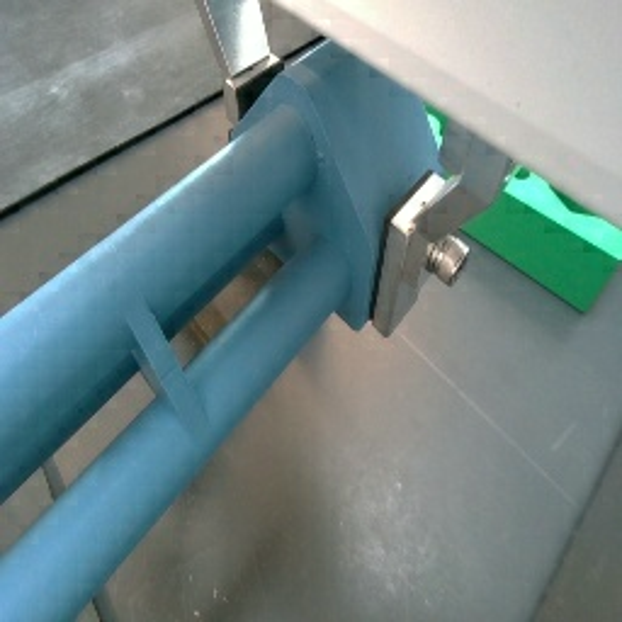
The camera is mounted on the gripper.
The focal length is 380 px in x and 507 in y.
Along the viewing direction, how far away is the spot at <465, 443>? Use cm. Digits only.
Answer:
27
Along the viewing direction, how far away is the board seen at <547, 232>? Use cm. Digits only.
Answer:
31
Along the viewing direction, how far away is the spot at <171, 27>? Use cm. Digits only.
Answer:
47
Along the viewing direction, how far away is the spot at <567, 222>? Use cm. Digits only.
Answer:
30
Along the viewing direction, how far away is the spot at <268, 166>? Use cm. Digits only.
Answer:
12
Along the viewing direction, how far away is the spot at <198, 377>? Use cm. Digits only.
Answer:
11
